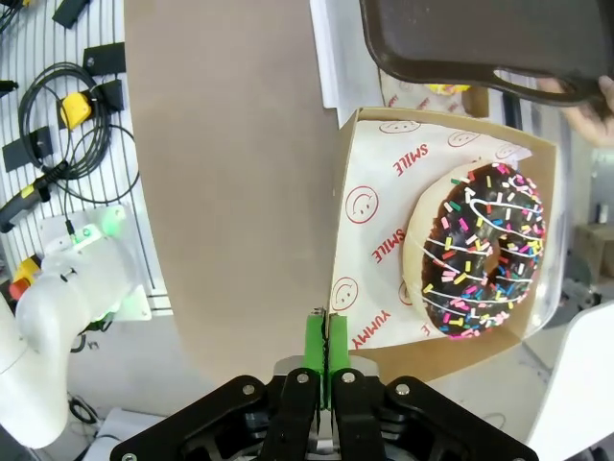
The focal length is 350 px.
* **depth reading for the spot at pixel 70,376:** 157cm
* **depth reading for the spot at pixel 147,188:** 44cm
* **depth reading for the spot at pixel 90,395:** 161cm
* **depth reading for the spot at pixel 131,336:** 149cm
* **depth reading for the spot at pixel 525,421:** 184cm
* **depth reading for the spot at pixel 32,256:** 60cm
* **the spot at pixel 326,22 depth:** 36cm
